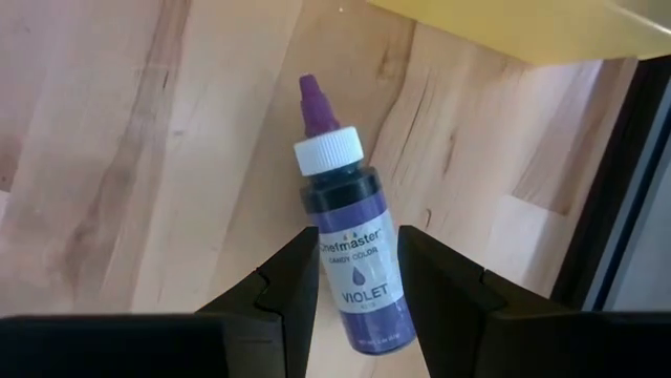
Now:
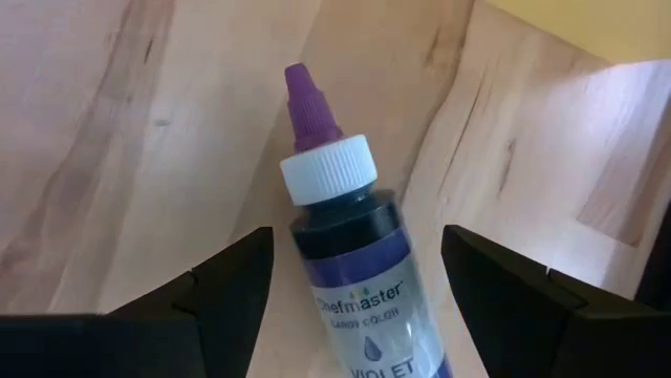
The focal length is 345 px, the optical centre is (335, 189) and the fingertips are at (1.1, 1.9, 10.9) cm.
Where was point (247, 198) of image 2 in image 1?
[246, 183]
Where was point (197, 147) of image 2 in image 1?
[206, 148]
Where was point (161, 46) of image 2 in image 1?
[175, 76]
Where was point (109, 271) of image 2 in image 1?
[147, 240]
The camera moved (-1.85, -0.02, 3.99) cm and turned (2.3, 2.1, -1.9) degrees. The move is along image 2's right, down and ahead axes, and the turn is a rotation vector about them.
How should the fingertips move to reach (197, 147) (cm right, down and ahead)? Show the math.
Match in image 1: (206, 148)
Lens distortion: small, but the parallax is too slight for a reliable depth
Estimated depth ≈ 11.5 cm
Right of the camera = (x - centre x) · depth / focal length = (197 - 335) · 11.5 / 345 = -4.6 cm
Down from the camera = (y - centre y) · depth / focal length = (147 - 189) · 11.5 / 345 = -1.4 cm
From the fingertips = (right, down, depth) - fingertips = (-4.6, -1.4, 11.5) - (1.1, 1.9, 10.9) = (-5.7, -3.3, 0.6) cm
Between the fingers? no
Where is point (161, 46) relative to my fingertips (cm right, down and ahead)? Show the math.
Match in image 1: (175, 76)
Lens distortion: small
Corrected for the turn = (175, 76) rotated by (-2.3, -2.1, 1.9) degrees = (165, 84)
Disparity in y = 84 - 46 = 38 px
Pixels from centre = 84 - 189 = -105 px
Depth = (focal length · move down - pixels from centre · move ahead) / disparity = (345 · (-0.02) - (-105) · 3.99) / 38 = (-6.9 - (-418.95)) / 38 = 412.05 / 38 = 10.8 cm
Right of the camera = (x - centre x) · depth / focal length = (161 - 335) · 10.8 / 345 = -5.4 cm
Down from the camera = (y - centre y) · depth / focal length = (46 - 189) · 10.8 / 345 = -4.5 cm
From the fingertips = (right, down, depth) - fingertips = (-5.4, -4.5, 10.8) - (1.1, 1.9, 10.9) = (-6.5, -6.4, -0.1) cm
Between the fingers? no
